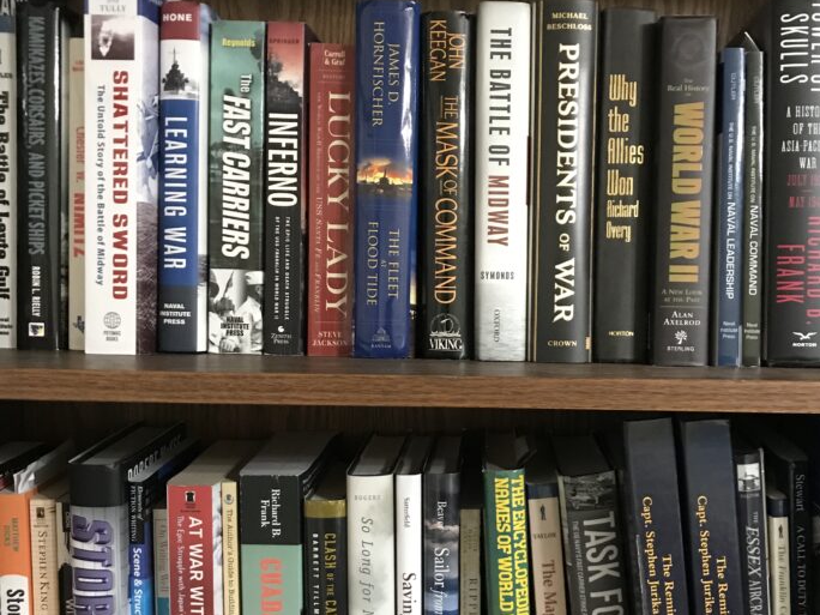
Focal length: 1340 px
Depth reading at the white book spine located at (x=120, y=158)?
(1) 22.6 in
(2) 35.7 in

2

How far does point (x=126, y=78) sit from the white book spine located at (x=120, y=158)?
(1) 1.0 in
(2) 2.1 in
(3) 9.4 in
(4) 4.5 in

2

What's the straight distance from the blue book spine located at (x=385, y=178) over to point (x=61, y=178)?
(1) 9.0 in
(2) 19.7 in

1

